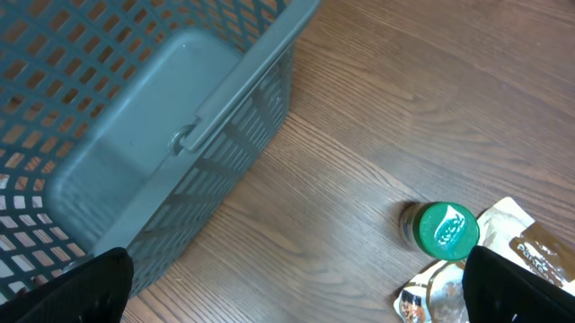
[request] Distance, the spot at x=290, y=212 to the basket at x=135, y=135, in centimetres?
[reply] 25.8 cm.
[request] Work out how far the spot at x=163, y=135 is from the spot at x=415, y=45. Report lengths in centimetres.
[reply] 40.9 cm.
[request] Please tell me the depth of the basket at x=135, y=135 as seen from the camera. Report lengths in centimetres.
[reply] 43.2 cm.
[request] What distance is the spot at x=163, y=135 from the camera at, in centimetres?
[reply] 43.0 cm.
